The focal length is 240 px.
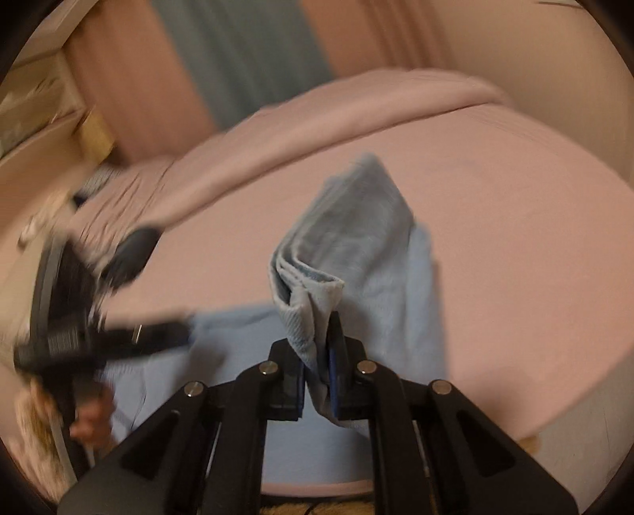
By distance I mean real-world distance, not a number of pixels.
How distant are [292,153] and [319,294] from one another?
1.811 ft

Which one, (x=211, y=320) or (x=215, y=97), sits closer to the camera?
(x=211, y=320)

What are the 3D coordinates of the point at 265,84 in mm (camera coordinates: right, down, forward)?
(-265, -903, 1000)

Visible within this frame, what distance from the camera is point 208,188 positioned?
25.25 inches

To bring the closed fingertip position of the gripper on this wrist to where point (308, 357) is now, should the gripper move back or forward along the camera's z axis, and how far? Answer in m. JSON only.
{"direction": "back", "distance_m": 0.032}

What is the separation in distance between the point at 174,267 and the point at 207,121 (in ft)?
3.487

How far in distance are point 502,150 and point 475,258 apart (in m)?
0.278

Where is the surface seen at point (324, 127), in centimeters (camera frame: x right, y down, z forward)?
(1.9, -33.0, 54.5)

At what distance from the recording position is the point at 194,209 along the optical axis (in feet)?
2.221

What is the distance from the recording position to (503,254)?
20.1 cm

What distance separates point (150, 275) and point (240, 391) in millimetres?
629

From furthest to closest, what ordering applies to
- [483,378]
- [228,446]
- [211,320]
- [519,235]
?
1. [211,320]
2. [519,235]
3. [483,378]
4. [228,446]

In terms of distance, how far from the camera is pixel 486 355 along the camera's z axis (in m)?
0.152

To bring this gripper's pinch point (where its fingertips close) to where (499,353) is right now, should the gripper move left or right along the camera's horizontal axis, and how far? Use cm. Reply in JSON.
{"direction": "right", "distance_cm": 14.8}

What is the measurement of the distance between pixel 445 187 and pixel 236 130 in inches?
41.31

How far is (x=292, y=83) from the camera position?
3.305ft

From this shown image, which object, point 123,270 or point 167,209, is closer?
point 123,270

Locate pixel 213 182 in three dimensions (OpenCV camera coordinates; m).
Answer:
(-0.298, -0.224, 0.634)

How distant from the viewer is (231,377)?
23.2 centimetres

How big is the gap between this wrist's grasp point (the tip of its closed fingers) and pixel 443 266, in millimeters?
164

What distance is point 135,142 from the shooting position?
1.112 meters

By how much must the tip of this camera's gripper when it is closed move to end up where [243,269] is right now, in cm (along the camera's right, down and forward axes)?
(-11.9, -2.2, 24.9)

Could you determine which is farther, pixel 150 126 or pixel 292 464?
pixel 150 126

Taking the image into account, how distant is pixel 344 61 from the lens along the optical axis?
93.3 centimetres

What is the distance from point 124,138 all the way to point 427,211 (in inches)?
70.13

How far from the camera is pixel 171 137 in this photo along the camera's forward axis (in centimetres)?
115.1

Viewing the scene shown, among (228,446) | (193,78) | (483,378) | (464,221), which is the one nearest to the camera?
(228,446)
